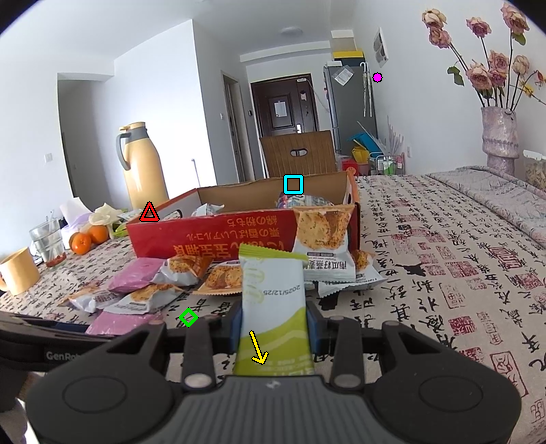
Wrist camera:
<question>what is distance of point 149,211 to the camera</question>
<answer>about 39.0 centimetres</answer>
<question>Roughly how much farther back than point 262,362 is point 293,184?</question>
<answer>about 37.2 centimetres</answer>
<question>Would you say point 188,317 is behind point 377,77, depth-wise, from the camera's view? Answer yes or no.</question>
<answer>no</answer>
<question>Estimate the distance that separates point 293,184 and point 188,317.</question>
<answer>about 33.4 centimetres</answer>
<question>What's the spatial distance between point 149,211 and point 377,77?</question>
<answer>about 280.3 centimetres</answer>
